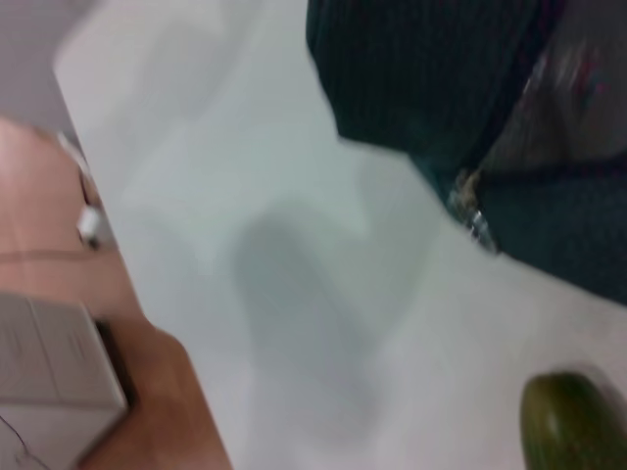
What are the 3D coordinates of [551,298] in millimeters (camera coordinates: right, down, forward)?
(123, 32, 317)

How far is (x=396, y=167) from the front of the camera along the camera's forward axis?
1.280 ft

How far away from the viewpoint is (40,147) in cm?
216.3

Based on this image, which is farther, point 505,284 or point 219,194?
point 219,194

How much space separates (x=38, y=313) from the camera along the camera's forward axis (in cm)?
151.2

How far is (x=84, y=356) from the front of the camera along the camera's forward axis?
1.54 m

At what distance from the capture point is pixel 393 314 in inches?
14.15

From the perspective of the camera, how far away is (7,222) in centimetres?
211.6

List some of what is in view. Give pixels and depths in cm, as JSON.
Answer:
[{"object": "wooden floor", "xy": [147, 392], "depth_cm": 156.1}]

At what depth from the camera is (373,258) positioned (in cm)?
37.8

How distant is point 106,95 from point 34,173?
1.74 m

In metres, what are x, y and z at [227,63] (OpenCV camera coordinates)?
(-0.079, -0.150, 0.510)

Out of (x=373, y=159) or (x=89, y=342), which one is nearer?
(x=373, y=159)

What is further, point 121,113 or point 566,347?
point 121,113

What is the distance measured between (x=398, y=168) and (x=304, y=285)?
0.327 feet

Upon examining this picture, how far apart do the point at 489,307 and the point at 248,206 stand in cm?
19.7

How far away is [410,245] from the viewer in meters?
0.37

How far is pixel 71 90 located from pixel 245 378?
389 mm
